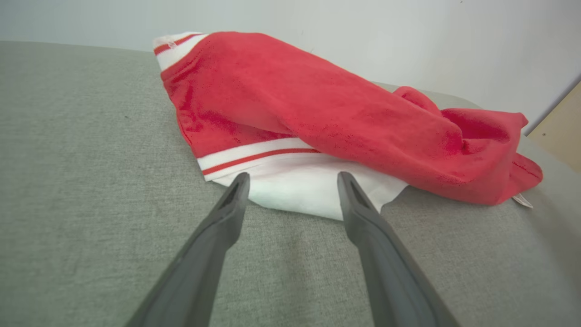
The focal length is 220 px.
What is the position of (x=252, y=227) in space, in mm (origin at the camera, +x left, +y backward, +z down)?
(21, -133, 42)

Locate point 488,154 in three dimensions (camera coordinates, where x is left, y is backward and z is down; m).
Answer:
(-0.173, -0.184, -0.003)

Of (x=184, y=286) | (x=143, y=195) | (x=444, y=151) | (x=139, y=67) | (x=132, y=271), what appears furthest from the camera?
(x=139, y=67)

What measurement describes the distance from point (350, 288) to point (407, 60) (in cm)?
68.0

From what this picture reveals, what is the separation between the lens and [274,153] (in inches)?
6.15

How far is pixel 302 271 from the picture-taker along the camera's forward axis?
0.405 ft

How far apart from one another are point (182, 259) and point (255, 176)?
3.41 inches

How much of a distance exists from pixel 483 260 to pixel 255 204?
179 mm

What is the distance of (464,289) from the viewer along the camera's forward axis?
0.14m

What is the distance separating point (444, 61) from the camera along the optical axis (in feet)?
2.16

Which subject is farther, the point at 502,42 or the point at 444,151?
the point at 502,42

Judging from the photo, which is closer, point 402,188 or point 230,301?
point 230,301

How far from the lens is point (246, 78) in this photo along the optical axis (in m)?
0.14

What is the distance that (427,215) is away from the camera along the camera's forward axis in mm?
178

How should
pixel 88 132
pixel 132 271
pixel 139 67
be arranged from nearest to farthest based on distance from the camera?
pixel 132 271, pixel 88 132, pixel 139 67

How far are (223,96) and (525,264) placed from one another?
27.2 cm

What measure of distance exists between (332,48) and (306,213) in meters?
0.51

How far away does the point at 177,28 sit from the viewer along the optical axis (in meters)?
0.43

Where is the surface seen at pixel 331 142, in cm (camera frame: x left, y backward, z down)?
(-2.8, -14.2, -0.9)

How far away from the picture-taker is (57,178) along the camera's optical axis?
124mm

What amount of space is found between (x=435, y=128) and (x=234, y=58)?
166 millimetres

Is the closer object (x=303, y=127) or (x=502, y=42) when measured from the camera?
(x=303, y=127)

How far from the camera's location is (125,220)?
4.64 inches
